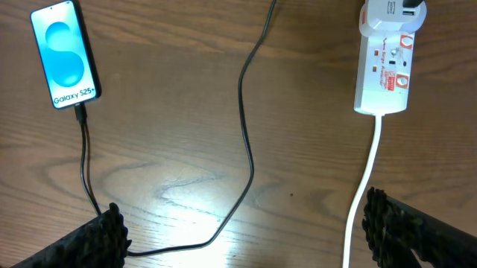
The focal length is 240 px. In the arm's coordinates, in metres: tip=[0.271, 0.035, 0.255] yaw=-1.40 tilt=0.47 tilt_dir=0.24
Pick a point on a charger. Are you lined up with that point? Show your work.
Charger: at (391, 18)
Spot straight below the gripper: (243, 164)
Offset right in the picture ≈ 0.181 m
Offset up in the picture ≈ 0.184 m
Picture right, in the arm's axes = (cos(yaw), sin(yaw)) = (cos(-1.40), sin(-1.40)) = (0.170, -0.985)
Picture up, in the arm's axes = (-sin(yaw), cos(yaw)) = (0.985, 0.170)
Move = offset right × picture right + offset up × picture up = 0.181 × (0.170, -0.985) + 0.184 × (0.985, 0.170) = (0.212, -0.147) m
Goal = tip + move = (0.271, 0.035) + (0.212, -0.147) = (0.483, -0.112) m
Distance to move = √(0.212² + (-0.147)²) = 0.258 m
Lined up (within 0.02 m)? 0.258 ≥ 0.02, so no
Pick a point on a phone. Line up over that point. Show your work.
Phone: at (57, 21)
Spot straight below the gripper: (243, 164)
Offset right in the picture ≈ -0.281 m
Offset up in the picture ≈ 0.214 m
Picture right, in the arm's axes = (cos(yaw), sin(yaw)) = (cos(-1.40), sin(-1.40)) = (0.170, -0.985)
Picture up, in the arm's axes = (-sin(yaw), cos(yaw)) = (0.985, 0.170)
Move = offset right × picture right + offset up × picture up = -0.281 × (0.170, -0.985) + 0.214 × (0.985, 0.170) = (0.163, 0.313) m
Goal = tip + move = (0.271, 0.035) + (0.163, 0.313) = (0.434, 0.348) m
Distance to move = √(0.163² + 0.313²) = 0.353 m
Already lined up (within 0.02 m)? 0.353 ≥ 0.02, so no
